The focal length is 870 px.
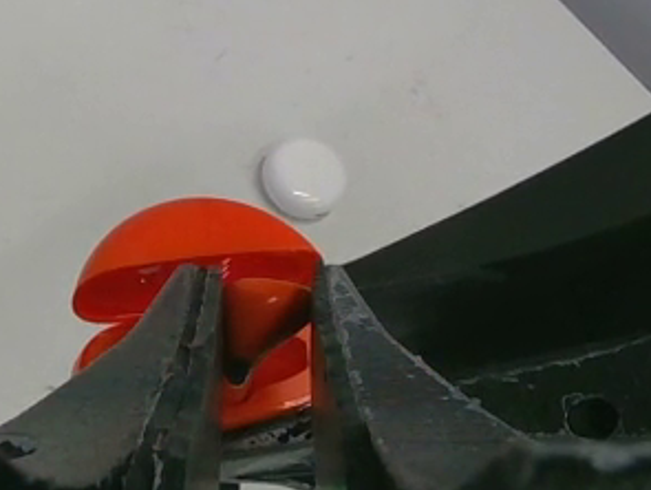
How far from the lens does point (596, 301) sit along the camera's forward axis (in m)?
0.185

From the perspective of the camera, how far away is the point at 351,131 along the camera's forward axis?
1.763 ft

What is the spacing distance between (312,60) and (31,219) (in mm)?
212

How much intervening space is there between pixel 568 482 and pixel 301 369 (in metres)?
0.135

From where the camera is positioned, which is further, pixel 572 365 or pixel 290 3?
pixel 290 3

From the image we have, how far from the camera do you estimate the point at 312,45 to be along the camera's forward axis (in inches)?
21.85

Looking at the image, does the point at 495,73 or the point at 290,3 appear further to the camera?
the point at 495,73

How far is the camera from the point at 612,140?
17.9 cm

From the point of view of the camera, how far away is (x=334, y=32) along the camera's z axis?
0.568 metres

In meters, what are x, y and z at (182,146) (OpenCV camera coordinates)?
(-0.082, -0.056, 0.485)

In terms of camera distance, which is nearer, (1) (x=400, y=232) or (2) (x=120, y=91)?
(2) (x=120, y=91)

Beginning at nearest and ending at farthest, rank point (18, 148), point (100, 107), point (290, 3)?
point (18, 148)
point (100, 107)
point (290, 3)

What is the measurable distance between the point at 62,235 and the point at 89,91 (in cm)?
9.1

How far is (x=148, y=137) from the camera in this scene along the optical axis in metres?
0.478

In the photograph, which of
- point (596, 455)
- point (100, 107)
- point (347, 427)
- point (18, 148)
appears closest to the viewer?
point (596, 455)

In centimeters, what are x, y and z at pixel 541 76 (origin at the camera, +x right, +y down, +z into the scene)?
(15.5, -12.3, 62.8)

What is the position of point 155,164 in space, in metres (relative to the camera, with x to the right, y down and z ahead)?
(-0.094, -0.045, 0.473)

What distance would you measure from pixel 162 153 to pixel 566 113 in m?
0.301

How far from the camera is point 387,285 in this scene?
18.2 cm

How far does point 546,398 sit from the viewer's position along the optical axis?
0.169 m

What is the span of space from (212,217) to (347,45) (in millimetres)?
434

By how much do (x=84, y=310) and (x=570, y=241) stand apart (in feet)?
0.312

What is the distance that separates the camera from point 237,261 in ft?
0.487
